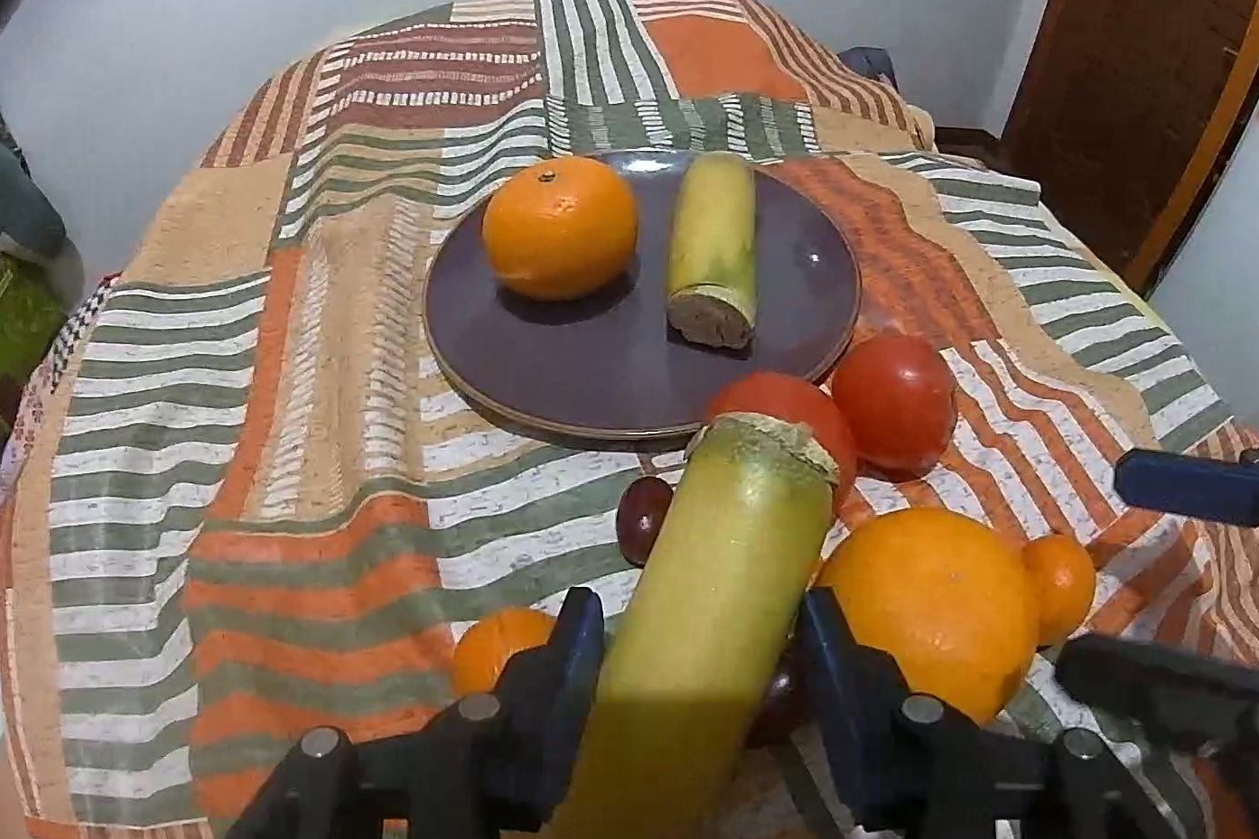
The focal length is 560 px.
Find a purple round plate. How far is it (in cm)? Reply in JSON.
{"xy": [541, 386], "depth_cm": 19.7}
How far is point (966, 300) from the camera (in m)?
0.247
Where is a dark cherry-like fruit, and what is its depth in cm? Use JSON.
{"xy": [645, 512], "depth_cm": 16.1}
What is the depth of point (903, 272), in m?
0.246
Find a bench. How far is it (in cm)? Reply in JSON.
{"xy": [279, 458], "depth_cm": 18.2}
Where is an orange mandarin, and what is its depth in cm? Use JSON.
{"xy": [559, 228], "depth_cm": 19.5}
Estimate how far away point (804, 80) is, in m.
0.404
